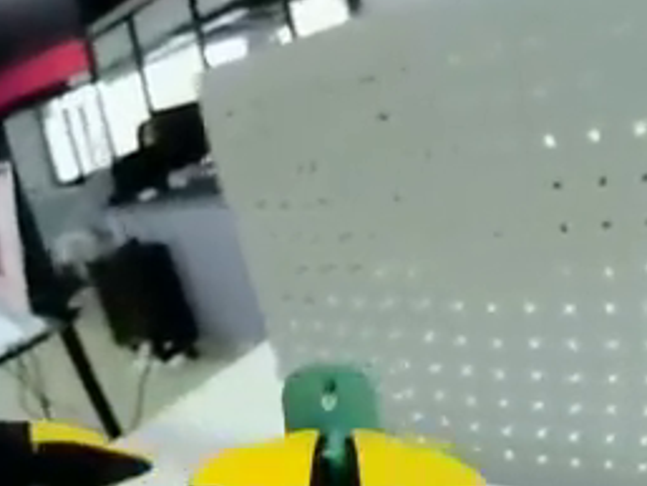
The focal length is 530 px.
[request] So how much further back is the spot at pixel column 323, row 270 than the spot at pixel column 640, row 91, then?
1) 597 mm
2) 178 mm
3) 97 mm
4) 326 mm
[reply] 2) 178 mm
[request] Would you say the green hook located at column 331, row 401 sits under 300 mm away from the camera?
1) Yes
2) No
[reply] 1) Yes
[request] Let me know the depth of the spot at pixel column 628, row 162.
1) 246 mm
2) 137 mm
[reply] 1) 246 mm
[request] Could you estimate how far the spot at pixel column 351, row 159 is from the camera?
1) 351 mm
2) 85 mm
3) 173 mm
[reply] 1) 351 mm
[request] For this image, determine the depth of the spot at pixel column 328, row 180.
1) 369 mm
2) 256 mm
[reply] 1) 369 mm
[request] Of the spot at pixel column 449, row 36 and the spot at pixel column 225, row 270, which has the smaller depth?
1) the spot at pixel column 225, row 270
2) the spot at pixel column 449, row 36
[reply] 2) the spot at pixel column 449, row 36
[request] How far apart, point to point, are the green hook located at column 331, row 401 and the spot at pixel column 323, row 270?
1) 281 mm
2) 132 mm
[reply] 1) 281 mm
